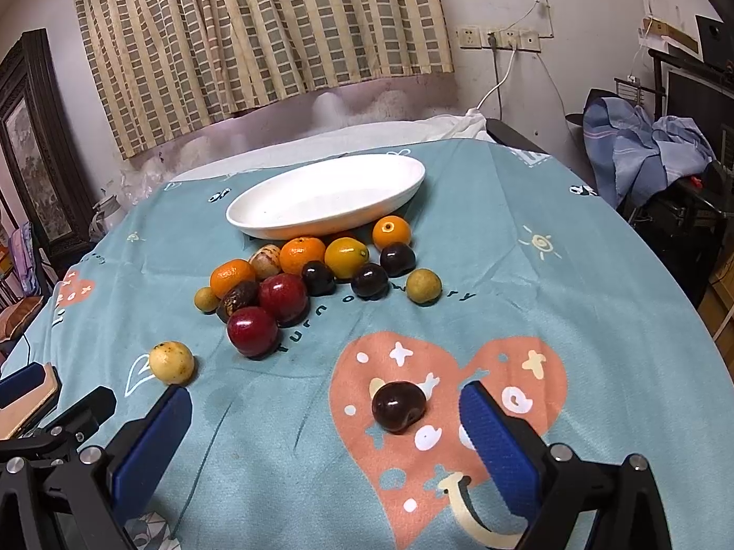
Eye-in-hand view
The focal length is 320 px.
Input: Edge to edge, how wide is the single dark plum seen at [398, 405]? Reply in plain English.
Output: My estimate is 0.03 m.
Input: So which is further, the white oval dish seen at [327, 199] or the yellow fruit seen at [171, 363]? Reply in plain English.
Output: The white oval dish.
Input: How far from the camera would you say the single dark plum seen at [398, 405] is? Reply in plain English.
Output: The single dark plum seen at [398, 405] sits about 0.17 m away.
